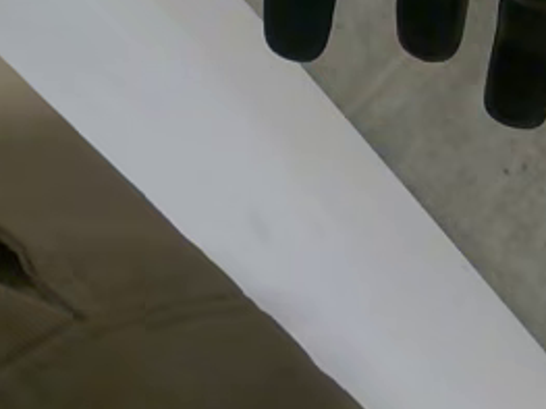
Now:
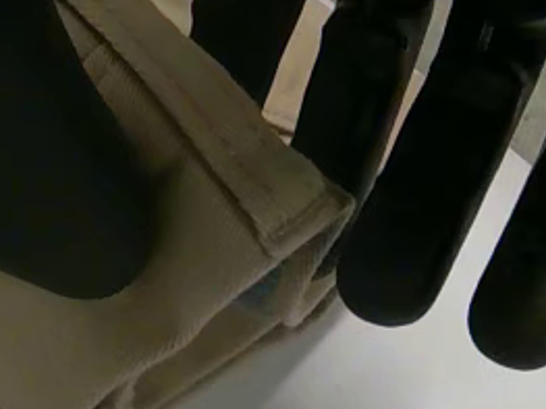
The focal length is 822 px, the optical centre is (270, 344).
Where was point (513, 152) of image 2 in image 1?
out of view
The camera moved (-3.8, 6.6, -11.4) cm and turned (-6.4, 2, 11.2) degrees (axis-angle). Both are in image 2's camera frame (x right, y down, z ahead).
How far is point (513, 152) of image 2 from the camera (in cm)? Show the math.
Match in image 1: out of view, so can't triangulate
Depth: about 63.8 cm
